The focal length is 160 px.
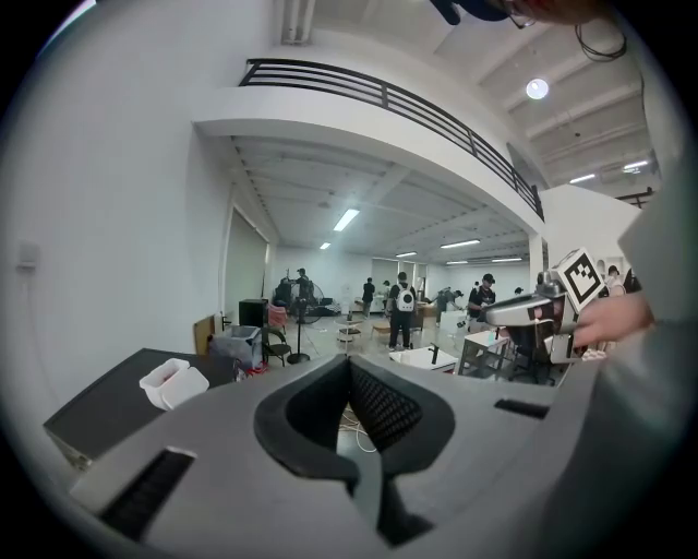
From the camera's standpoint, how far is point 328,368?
0.294 ft

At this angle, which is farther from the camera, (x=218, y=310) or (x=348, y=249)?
(x=348, y=249)

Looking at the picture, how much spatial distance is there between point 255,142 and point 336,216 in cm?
247.8

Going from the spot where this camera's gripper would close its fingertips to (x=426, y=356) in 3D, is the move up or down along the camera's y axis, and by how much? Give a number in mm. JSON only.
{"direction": "down", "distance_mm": 813}

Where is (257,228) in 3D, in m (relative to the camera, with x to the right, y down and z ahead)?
(-2.232, -1.169, 3.811)

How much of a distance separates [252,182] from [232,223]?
0.776 metres

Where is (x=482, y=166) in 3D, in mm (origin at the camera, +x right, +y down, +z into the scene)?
(1751, -1393, 1524)

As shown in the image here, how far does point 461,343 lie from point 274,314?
517.2 cm

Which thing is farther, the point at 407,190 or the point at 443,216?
the point at 443,216

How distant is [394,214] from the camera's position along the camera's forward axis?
3363 mm

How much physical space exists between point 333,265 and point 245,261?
2.821 metres

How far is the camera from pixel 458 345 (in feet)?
12.010

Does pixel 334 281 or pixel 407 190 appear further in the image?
pixel 334 281

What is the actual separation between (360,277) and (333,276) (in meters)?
0.936

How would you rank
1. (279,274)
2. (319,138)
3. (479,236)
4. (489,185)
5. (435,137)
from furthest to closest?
(279,274), (479,236), (489,185), (435,137), (319,138)

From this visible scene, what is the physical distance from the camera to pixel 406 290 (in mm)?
3462

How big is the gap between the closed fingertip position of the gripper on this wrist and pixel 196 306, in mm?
1972

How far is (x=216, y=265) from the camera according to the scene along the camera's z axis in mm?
1756

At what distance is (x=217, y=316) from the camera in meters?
1.626

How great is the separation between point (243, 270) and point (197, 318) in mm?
2109

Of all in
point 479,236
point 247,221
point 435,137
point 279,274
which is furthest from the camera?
point 279,274

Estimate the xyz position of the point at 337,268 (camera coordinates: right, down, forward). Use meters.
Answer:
(-0.292, -0.232, 5.544)

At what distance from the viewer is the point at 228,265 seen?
95.48 inches

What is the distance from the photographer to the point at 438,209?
2.837m

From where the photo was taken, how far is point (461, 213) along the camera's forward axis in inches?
112.43

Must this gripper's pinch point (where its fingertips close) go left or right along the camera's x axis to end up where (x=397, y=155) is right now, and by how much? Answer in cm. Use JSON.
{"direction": "right", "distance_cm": 46.8}

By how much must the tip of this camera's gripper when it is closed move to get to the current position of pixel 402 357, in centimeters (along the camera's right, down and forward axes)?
(53.9, 74.4, 133.4)
